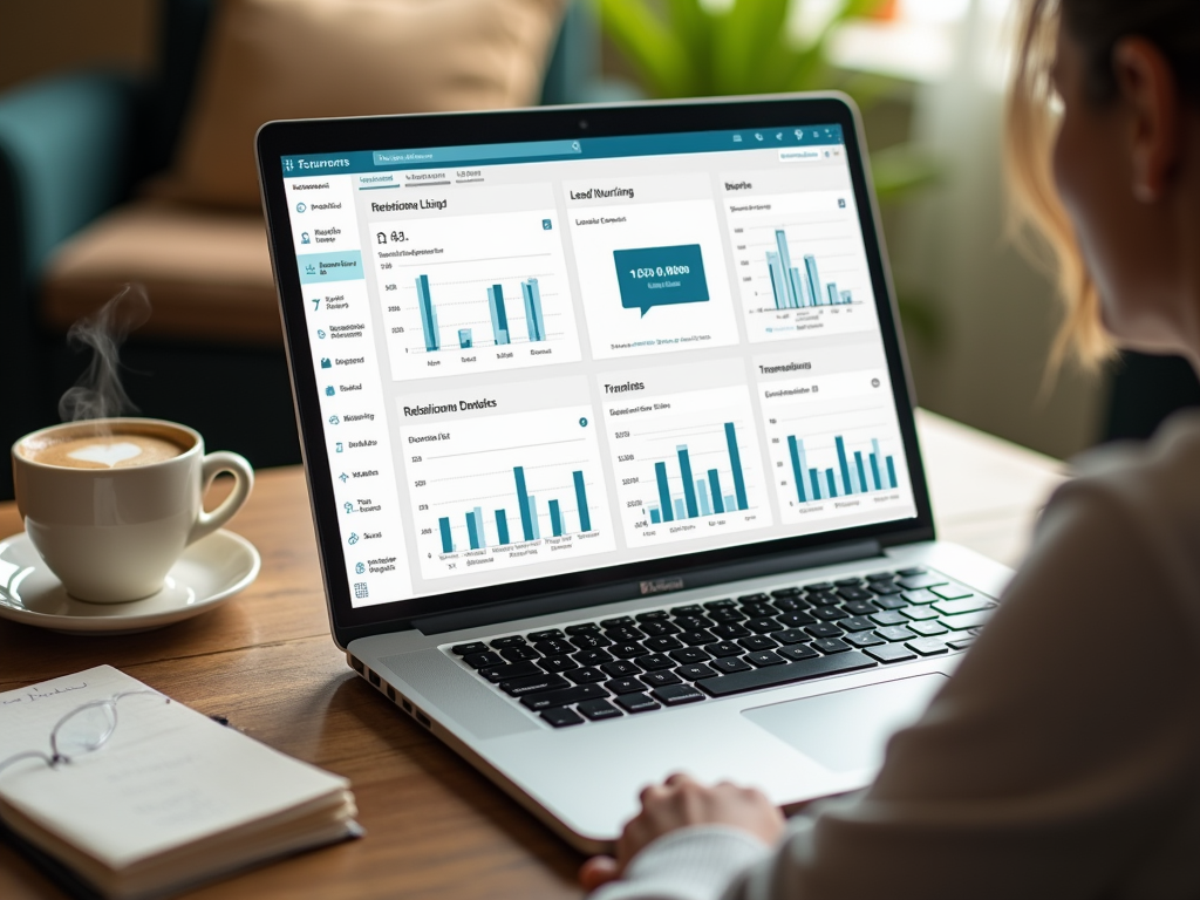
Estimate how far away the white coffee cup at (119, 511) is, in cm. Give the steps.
Edge pixels: (13, 480), (254, 480)
True size ≈ 16.0 cm
Size in the image = 254 − 13 = 241 px
Focal length ≈ 1340 px
Depth = focal length × true size ÷ size in the image = 1340 × 16.0 ÷ 241 = 89.0 cm
